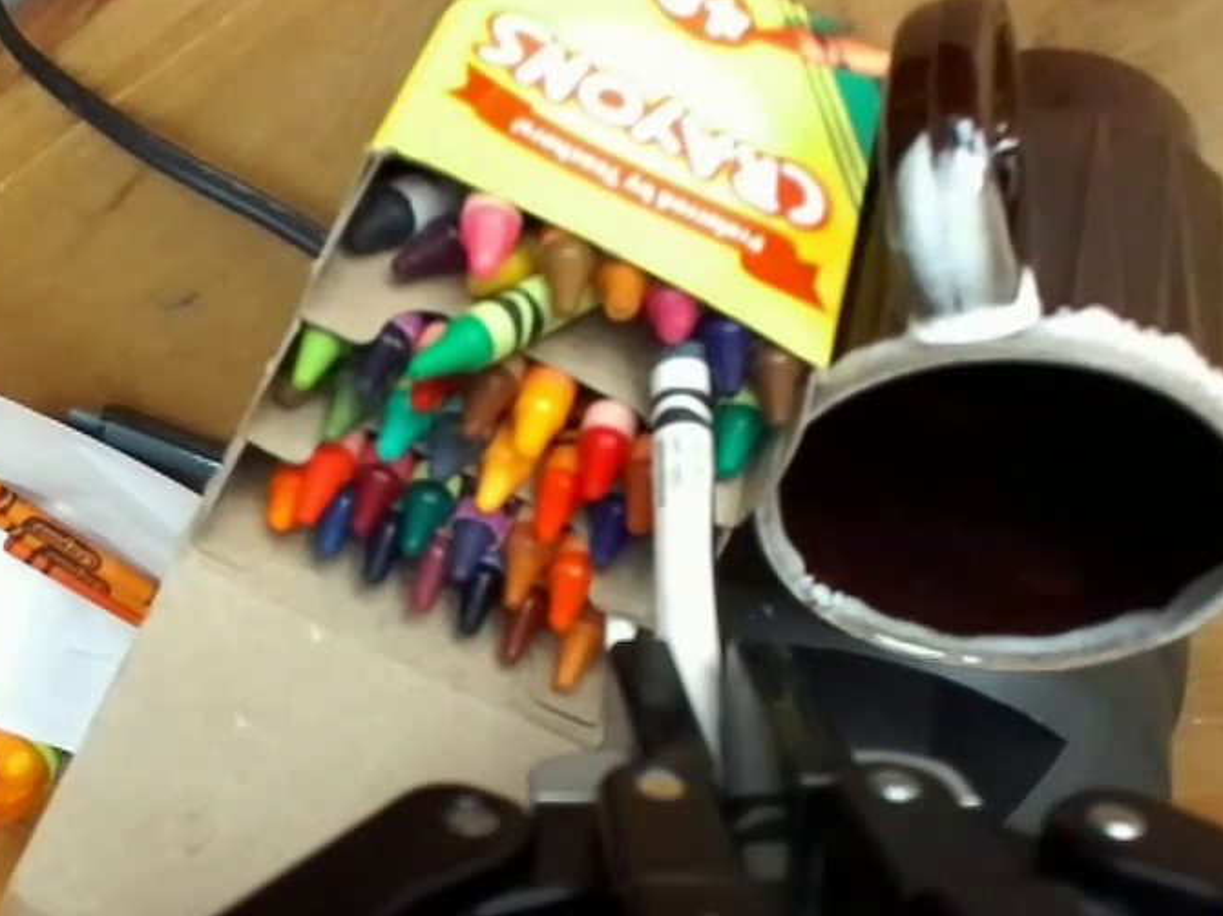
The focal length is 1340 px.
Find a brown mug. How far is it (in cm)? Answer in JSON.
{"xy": [1134, 199], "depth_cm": 19.7}
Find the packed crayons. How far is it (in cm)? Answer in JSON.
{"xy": [533, 426], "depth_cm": 19.9}
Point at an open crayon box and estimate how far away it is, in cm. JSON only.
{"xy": [632, 124], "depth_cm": 20.6}
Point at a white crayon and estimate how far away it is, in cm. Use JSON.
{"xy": [685, 506], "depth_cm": 18.8}
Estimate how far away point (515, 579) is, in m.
0.209
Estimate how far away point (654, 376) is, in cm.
20.0
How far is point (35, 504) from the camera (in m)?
0.459
